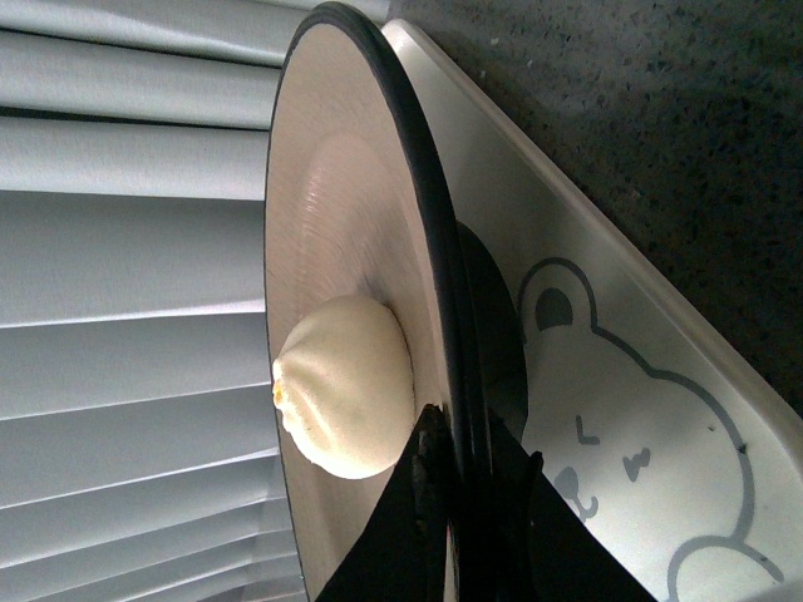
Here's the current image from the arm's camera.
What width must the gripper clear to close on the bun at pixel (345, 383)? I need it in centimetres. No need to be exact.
Roughly 5 centimetres
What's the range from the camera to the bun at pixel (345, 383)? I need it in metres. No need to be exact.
Roughly 0.15 metres
